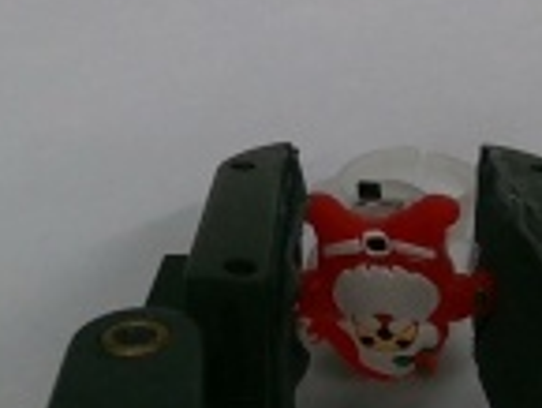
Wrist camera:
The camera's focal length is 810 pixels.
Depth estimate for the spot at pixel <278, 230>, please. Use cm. 8.8 centimetres.
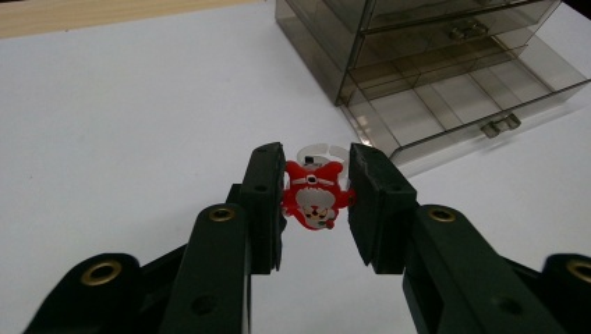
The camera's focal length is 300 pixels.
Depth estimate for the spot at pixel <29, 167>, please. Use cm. 20.5 centimetres.
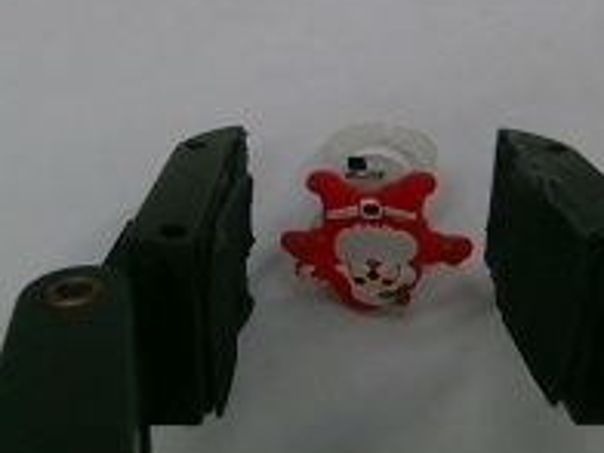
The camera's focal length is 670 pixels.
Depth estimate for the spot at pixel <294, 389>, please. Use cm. 10.8 centimetres.
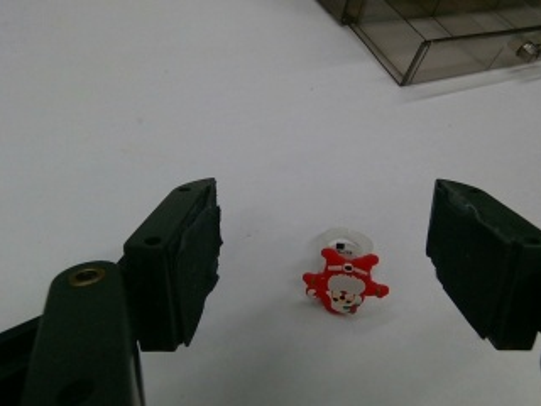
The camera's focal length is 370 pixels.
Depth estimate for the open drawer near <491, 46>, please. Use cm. 21.9 centimetres.
